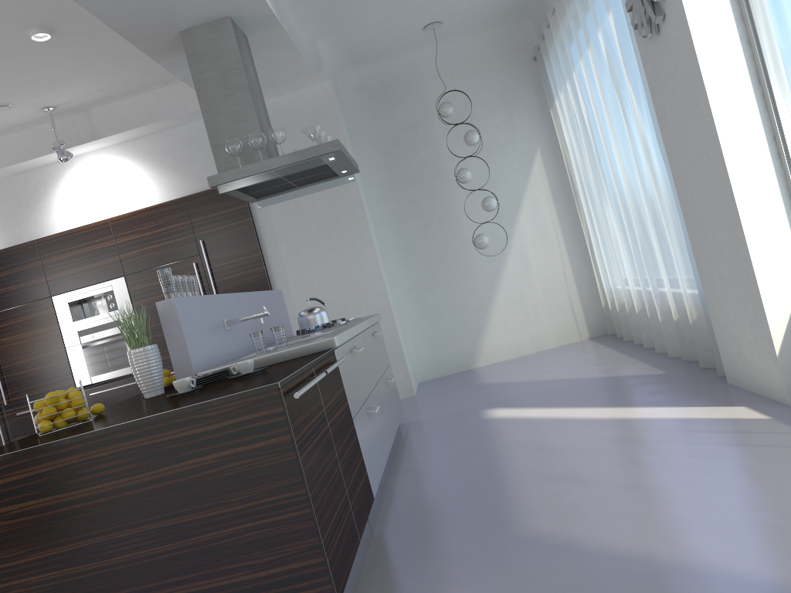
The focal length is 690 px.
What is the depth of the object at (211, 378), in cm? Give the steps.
Endpoints: (195, 382), (232, 373)
Physical span ≈ 17.2 cm
Span in the image = √((232 − 195)² + (382 − 373)²) = 38 px
Distance = focal length × physical span / span in the image = 690 × 17.2 / 38 = 312.3 cm
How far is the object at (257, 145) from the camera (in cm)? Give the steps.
Endpoints: (255, 132), (262, 161)
Physical span ≈ 19.6 cm
Span in the image = √((262 − 255)² + (161 − 132)²) = 30 px
Distance = focal length × physical span / span in the image = 690 × 19.6 / 30 = 450.8 cm
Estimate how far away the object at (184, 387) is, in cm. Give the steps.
Endpoints: (167, 398), (200, 386)
Physical span ≈ 14.3 cm
Span in the image = √((200 − 167)² + (398 − 386)²) = 35 px
Distance = focal length × physical span / span in the image = 690 × 14.3 / 35 = 281.9 cm
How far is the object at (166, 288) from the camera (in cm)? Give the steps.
Endpoints: (165, 276), (168, 298)
Physical span ≈ 11.5 cm
Span in the image = √((168 − 165)² + (298 − 276)²) = 22 px
Distance = focal length × physical span / span in the image = 690 × 11.5 / 22 = 360.7 cm
